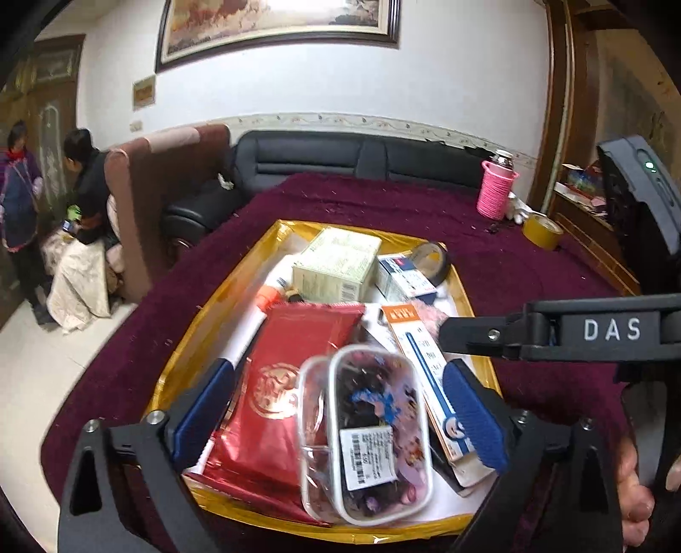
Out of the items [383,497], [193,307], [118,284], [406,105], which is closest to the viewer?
[383,497]

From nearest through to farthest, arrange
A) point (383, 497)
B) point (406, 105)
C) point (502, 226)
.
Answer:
point (383, 497) → point (502, 226) → point (406, 105)

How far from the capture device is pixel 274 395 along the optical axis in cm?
13.8

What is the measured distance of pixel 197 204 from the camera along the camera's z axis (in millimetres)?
1148

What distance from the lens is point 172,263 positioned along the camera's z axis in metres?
1.251

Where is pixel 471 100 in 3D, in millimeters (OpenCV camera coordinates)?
(912, -1288, 1297)

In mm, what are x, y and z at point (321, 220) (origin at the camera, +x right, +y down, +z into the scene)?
(-32, -115, 453)

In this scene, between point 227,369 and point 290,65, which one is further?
point 290,65

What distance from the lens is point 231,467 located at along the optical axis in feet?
0.346

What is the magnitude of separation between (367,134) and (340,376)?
168.8 cm

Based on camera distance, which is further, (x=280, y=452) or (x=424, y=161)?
(x=424, y=161)

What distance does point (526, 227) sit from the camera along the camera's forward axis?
525 millimetres

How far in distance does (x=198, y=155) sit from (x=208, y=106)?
24.38 inches

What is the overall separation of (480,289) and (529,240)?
13.86 inches

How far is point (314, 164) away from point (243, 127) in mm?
692

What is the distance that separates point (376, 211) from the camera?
0.521 meters

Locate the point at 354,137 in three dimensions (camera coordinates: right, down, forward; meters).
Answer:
(0.091, -0.916, 1.421)

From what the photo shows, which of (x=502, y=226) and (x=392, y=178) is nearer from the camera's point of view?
(x=502, y=226)

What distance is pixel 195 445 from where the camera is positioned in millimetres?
63

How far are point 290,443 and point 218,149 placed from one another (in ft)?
5.989

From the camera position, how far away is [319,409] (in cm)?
11.7

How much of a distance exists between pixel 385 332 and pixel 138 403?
0.703ft

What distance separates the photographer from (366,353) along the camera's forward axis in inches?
5.47
